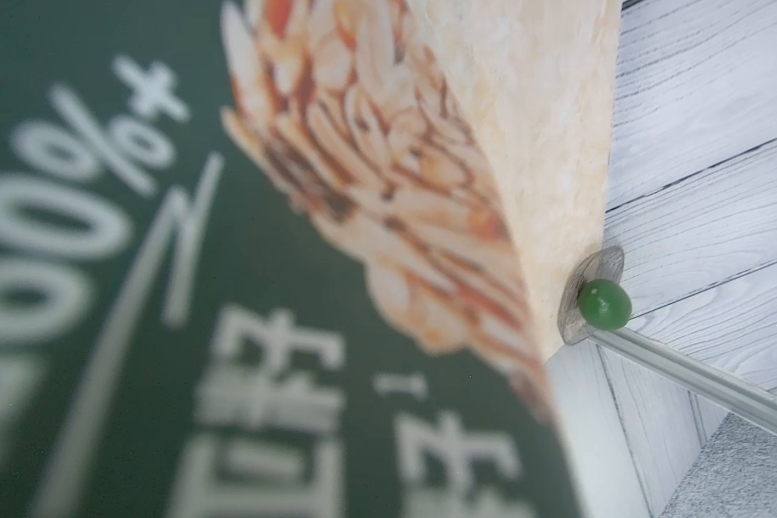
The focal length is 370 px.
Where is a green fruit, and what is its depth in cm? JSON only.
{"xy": [606, 307], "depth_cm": 51.1}
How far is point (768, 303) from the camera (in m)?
0.450
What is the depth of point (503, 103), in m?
0.324
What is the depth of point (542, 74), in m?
0.340
